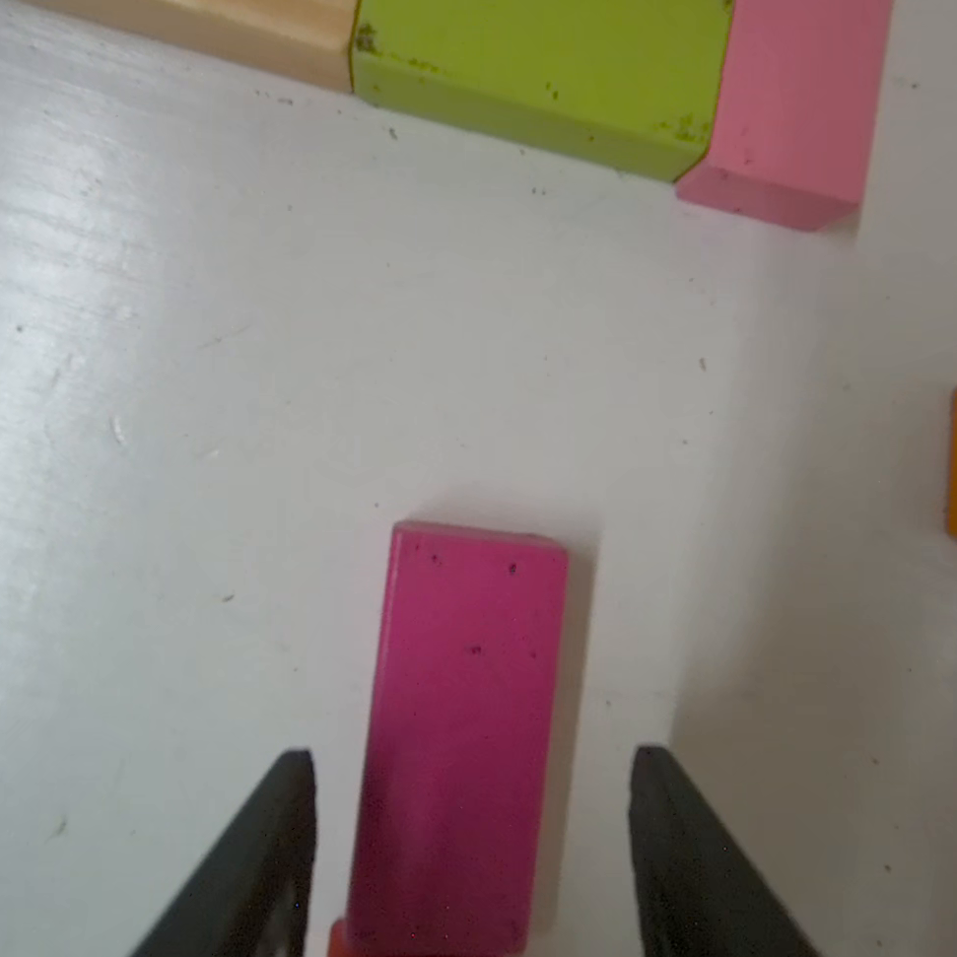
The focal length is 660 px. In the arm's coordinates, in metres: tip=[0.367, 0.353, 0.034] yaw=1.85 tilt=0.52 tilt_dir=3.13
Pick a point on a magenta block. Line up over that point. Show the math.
Magenta block: at (458, 656)
Going straight down, the gripper lands at: (454, 763)
Gap right in the image ~ 0.000 m
Gap up in the image ~ 0.016 m
Image right, in the arm's axes = (cos(yaw), sin(yaw)) = (cos(1.85), sin(1.85)) = (-0.276, 0.961)
Image up, in the arm's axes = (-sin(yaw), cos(yaw)) = (-0.961, -0.276)
Move = gap right * image right + gap up * image up = 0.000 * (-0.276, 0.961) + 0.016 * (-0.961, -0.276) = (-0.015, -0.004) m
Target = tip + move = (0.367, 0.353) + (-0.015, -0.004) = (0.352, 0.349) m
Length of the move = sqrt((-0.015)**2 + (-0.004)**2) = 0.016 m
Lined up before moving (within 0.02 m)? 0.016 < 0.02, so yes
